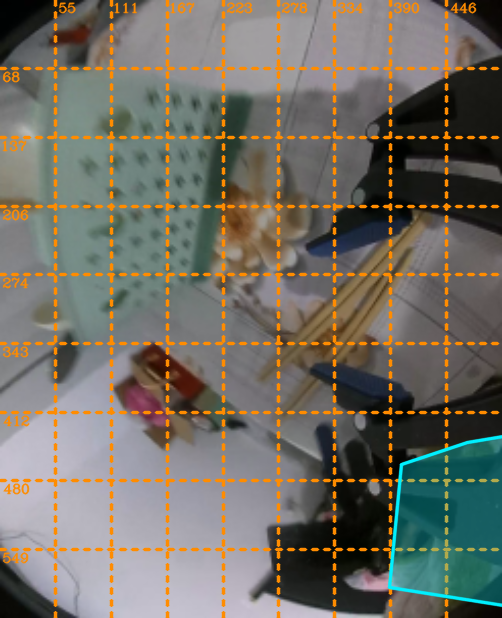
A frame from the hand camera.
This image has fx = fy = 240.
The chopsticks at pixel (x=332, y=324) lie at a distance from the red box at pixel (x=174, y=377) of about 102.4 centimeters.
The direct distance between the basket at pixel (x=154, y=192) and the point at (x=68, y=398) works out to 114.2 centimeters.
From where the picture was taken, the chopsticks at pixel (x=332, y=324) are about 18.3 centimeters away.
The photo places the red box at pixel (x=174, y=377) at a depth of 105.4 centimeters.
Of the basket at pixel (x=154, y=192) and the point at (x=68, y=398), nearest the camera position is the basket at pixel (x=154, y=192).
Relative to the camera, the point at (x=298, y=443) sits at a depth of 29.7 centimeters.
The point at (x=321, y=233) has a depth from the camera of 15.4 centimeters.
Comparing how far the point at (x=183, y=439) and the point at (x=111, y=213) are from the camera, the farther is the point at (x=183, y=439).
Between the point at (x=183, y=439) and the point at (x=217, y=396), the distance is 39.9 centimeters.
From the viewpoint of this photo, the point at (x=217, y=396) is 118.4 centimeters away.
